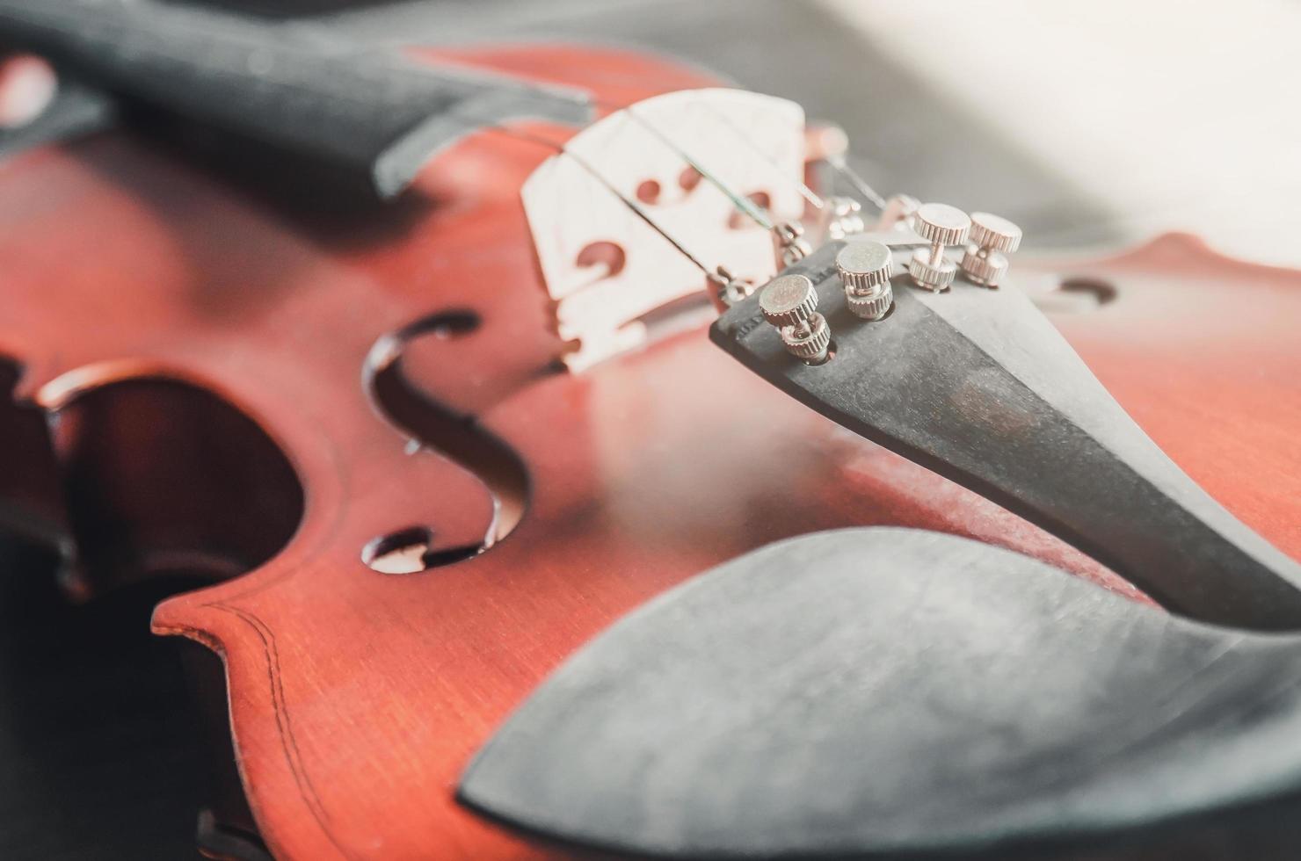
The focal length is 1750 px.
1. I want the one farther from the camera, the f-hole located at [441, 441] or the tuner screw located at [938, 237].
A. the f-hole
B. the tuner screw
A.
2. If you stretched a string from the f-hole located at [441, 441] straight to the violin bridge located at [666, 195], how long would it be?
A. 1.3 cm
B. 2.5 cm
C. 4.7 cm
C.
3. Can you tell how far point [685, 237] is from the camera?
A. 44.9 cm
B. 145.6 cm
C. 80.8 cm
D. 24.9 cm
D.
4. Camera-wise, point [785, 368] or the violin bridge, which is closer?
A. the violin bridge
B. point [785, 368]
B.
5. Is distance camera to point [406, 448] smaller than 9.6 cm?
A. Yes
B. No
B.
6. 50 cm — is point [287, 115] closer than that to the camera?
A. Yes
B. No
A.
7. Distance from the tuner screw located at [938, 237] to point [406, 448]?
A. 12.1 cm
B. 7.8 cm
B.
